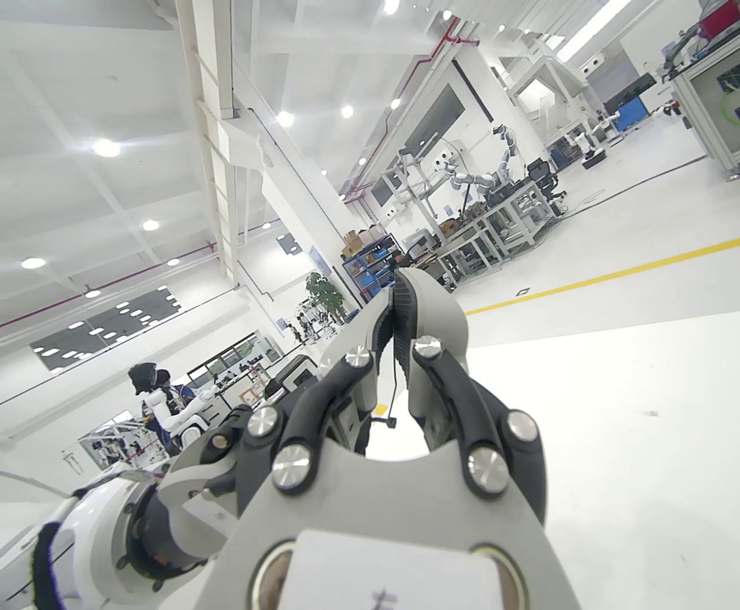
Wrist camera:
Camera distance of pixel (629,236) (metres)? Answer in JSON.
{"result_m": 2.3}
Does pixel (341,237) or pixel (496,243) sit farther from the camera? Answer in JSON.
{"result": "pixel (341,237)"}
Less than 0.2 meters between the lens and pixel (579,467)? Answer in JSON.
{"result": false}
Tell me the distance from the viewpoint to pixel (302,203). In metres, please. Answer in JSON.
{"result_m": 6.1}
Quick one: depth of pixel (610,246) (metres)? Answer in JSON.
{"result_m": 2.4}
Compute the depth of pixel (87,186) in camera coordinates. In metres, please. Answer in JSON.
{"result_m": 6.5}
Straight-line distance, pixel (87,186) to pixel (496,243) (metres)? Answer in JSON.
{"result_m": 9.9}
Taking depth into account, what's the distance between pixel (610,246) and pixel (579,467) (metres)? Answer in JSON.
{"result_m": 2.8}
